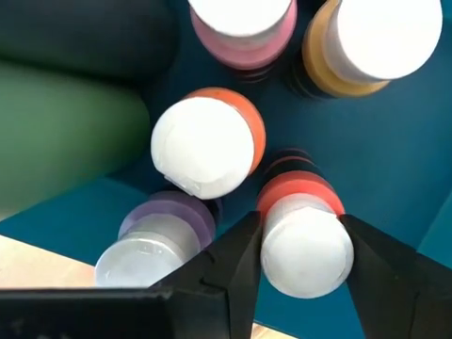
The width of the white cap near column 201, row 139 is 0.026 m.
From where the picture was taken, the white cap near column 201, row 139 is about 0.077 m away.
